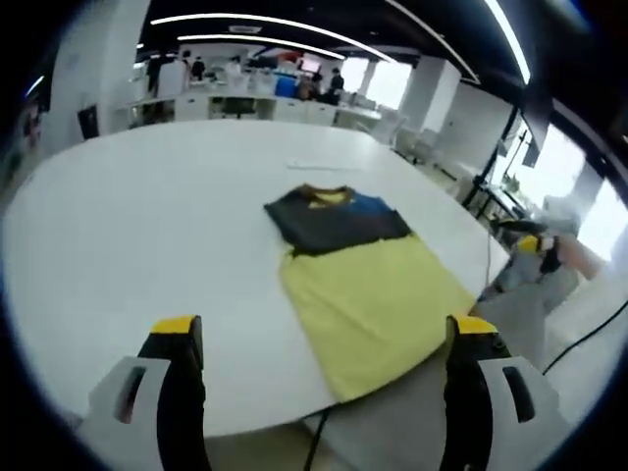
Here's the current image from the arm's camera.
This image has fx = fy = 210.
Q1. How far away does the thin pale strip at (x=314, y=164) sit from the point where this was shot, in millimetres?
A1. 666

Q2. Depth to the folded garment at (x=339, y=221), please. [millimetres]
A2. 448

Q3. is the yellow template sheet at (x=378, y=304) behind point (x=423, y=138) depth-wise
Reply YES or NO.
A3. NO

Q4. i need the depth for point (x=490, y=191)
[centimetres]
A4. 74.0

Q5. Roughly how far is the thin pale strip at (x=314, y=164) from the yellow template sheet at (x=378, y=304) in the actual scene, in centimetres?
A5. 50.3

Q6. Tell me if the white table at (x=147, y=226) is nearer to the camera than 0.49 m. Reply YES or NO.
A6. YES

